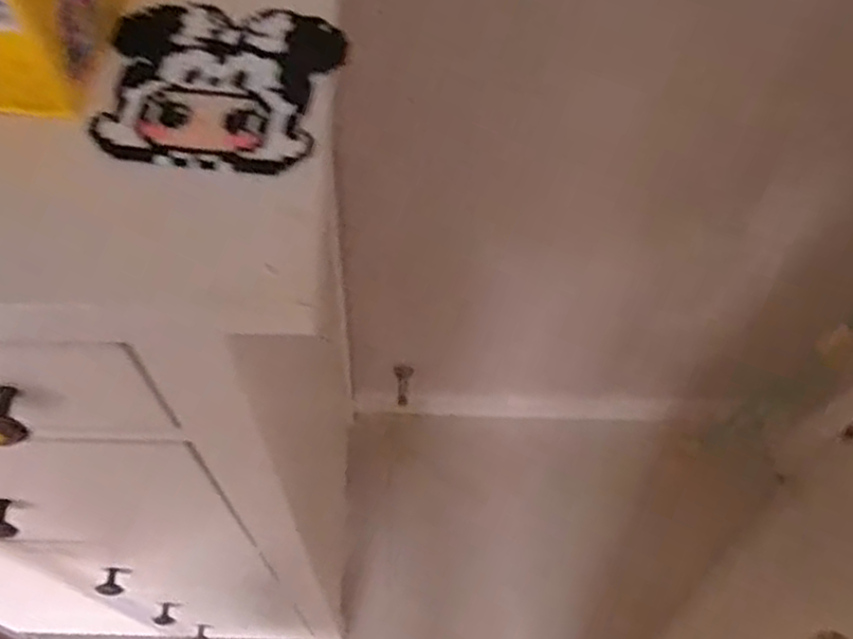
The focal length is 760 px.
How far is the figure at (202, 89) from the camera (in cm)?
31.2
